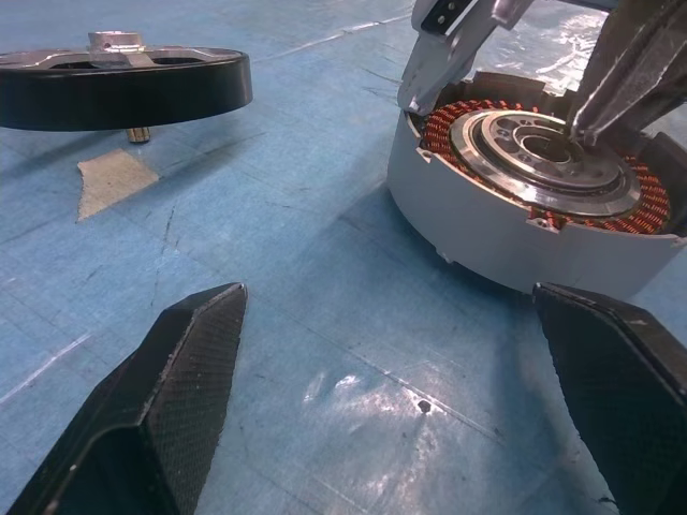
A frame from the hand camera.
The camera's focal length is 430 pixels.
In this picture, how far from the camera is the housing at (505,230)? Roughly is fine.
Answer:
Approx. 10 cm
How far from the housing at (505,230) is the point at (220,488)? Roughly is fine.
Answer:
Approx. 8 cm
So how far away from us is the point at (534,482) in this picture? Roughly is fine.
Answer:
Approx. 9 cm
